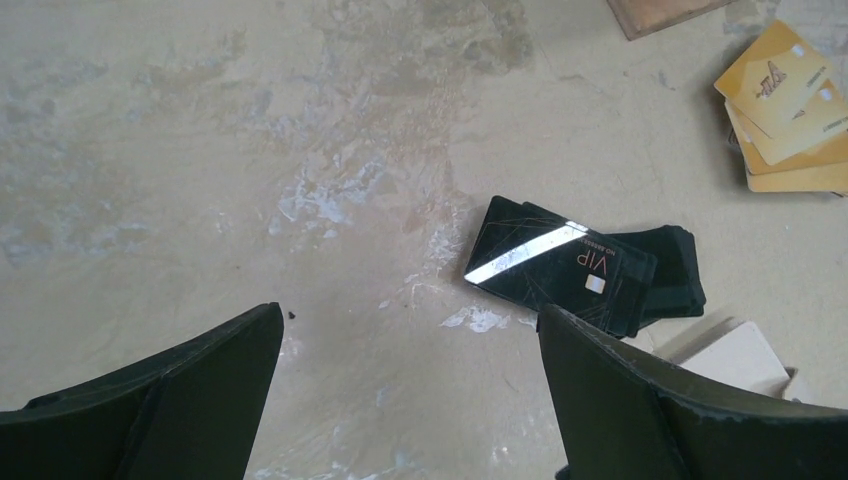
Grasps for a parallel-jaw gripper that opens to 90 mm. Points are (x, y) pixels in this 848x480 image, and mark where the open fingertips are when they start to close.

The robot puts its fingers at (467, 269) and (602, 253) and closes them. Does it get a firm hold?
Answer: No

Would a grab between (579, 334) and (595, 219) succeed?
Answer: Yes

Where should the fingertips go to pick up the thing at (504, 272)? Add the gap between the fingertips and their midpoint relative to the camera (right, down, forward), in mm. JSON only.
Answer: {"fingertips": [[579, 336], [586, 216]], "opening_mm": 76, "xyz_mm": [96, 20, 269]}

